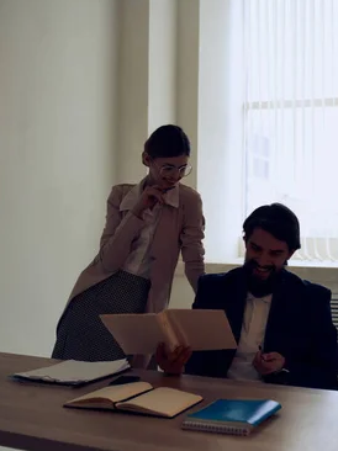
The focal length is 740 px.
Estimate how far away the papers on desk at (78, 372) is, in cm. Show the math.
Edge pixels: (15, 373), (122, 372)
Real size ≈ 29.4 cm
Apparent size = √((122 - 15)² + (373 - 372)²) = 107 px
Depth = focal length × real size / apparent size = 740 × 29.4 / 107 = 203.3 cm
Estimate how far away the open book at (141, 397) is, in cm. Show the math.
Edge pixels: (64, 405), (202, 399)
Real size ≈ 31.6 cm
Apparent size = √((202 - 64)² + (405 - 399)²) = 138 px
Depth = focal length × real size / apparent size = 740 × 31.6 / 138 = 169.4 cm
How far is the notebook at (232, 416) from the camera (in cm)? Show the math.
Edge pixels: (187, 415), (272, 416)
Real size ≈ 17.4 cm
Apparent size = √((272 - 187)² + (416 - 415)²) = 85 px
Depth = focal length × real size / apparent size = 740 × 17.4 / 85 = 151.5 cm
